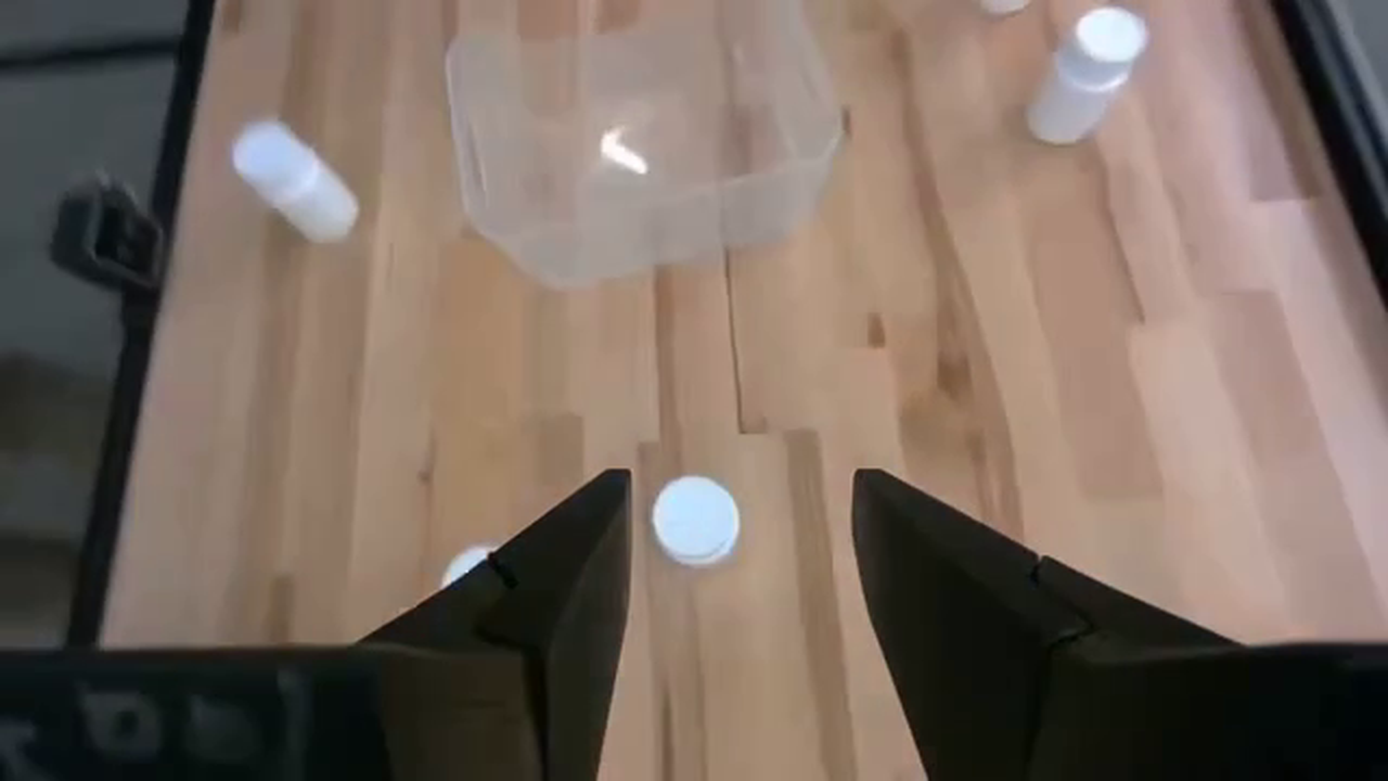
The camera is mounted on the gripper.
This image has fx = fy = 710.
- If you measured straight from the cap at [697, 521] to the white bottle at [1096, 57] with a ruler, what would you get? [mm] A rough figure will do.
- 322 mm.
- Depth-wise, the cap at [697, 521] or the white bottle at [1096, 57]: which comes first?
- The cap.
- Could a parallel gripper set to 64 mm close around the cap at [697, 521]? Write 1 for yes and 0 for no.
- 1
